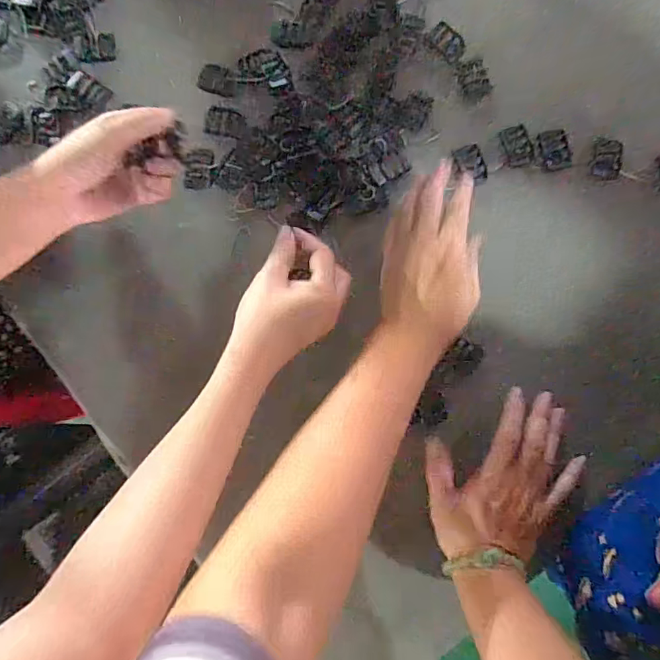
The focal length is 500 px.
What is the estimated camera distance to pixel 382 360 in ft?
1.196

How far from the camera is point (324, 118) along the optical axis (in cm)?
47.1

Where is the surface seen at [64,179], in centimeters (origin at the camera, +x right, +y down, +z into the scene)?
(-20.1, -11.4, 38.0)

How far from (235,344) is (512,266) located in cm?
26.5

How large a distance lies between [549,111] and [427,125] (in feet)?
0.383

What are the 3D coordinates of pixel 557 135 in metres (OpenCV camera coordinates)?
(0.213, -0.182, 0.470)

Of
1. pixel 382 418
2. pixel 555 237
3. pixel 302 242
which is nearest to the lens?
pixel 382 418

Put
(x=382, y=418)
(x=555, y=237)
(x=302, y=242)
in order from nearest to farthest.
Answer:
(x=382, y=418), (x=302, y=242), (x=555, y=237)

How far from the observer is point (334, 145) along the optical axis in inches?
18.52

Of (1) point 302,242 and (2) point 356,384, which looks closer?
(2) point 356,384

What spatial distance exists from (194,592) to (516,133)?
458 mm

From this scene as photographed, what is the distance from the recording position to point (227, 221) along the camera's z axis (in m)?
0.471

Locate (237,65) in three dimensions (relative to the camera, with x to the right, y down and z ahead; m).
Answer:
(-0.089, -0.254, 0.482)

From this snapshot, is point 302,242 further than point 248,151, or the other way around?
point 248,151

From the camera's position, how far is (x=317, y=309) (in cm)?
37.6

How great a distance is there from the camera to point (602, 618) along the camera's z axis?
1.076 feet

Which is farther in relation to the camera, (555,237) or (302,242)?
(555,237)

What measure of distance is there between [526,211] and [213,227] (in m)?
0.293

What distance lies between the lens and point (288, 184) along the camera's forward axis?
47.0 cm

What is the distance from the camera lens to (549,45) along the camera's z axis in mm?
483

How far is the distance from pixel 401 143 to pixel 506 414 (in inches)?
10.43

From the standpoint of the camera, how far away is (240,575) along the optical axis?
0.262 meters

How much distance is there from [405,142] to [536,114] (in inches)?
5.00
